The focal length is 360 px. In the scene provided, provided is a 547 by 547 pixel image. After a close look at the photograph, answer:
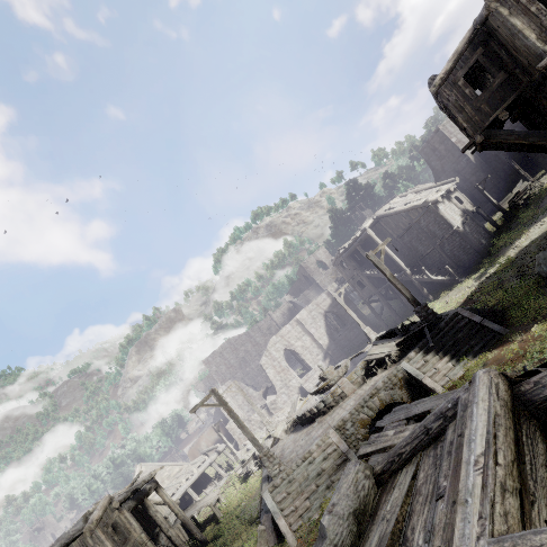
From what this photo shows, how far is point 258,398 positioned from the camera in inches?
1950

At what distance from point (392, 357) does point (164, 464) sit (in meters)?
26.8

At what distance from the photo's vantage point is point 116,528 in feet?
49.8

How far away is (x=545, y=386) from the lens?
350 centimetres

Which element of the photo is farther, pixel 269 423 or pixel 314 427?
pixel 269 423

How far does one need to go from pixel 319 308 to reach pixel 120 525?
3096 cm

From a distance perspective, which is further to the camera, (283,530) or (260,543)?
(260,543)

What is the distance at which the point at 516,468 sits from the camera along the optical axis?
261 cm

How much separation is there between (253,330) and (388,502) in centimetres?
5885

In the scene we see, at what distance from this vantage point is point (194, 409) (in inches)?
626

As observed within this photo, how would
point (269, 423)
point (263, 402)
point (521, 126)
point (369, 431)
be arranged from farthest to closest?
1. point (263, 402)
2. point (521, 126)
3. point (269, 423)
4. point (369, 431)

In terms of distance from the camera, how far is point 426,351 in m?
15.6

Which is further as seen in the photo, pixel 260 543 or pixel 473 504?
pixel 260 543

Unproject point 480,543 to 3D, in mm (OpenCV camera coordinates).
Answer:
(1212, 1584, 1972)

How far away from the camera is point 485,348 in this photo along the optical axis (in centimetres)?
1450

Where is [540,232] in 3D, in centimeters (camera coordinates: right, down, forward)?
(1736, -256, 2333)

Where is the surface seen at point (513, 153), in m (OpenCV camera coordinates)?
(26.62, -13.05, 40.53)

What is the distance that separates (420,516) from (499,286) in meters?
21.8

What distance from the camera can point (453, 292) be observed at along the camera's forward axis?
1159 inches

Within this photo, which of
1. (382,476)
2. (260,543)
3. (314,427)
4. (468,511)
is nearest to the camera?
(468,511)

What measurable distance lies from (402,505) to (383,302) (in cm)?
3497

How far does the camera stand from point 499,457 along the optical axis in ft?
8.53

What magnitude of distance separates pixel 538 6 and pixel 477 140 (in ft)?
13.4
